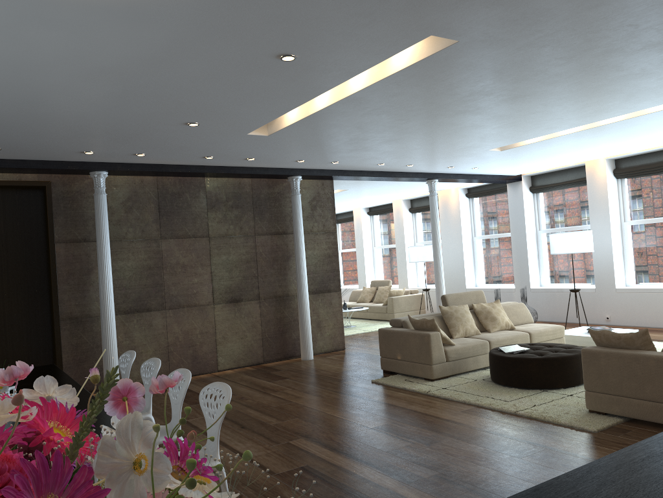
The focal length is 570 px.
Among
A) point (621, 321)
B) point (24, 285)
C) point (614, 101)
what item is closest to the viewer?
point (614, 101)

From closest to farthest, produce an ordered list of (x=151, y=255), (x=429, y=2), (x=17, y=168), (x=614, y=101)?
1. (x=429, y=2)
2. (x=614, y=101)
3. (x=17, y=168)
4. (x=151, y=255)

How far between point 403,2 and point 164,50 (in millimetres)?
1618

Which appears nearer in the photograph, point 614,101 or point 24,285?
point 614,101

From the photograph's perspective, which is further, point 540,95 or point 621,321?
point 621,321

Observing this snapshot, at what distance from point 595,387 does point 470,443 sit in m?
1.32

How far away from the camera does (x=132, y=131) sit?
234 inches

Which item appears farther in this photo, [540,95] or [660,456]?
[540,95]

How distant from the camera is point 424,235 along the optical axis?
15.0 metres

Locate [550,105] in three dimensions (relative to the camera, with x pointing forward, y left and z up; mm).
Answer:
(6091, -2325, 1521)

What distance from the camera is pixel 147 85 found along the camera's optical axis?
14.9 feet

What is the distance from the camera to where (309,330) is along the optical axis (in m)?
9.04

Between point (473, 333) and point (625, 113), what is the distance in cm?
326

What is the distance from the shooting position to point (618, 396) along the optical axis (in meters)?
4.83

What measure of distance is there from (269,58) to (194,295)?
497 centimetres

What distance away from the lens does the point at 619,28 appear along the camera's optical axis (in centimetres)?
402

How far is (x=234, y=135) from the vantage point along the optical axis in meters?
6.45

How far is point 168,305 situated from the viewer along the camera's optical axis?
8171 millimetres

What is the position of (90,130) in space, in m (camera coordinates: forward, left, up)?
(5.77, 2.43, 1.19)

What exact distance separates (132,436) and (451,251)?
44.5 ft

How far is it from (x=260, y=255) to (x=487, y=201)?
635cm

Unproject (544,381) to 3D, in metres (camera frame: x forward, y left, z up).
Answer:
(5.97, -2.21, -1.38)

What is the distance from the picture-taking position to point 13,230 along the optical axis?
7.39 metres
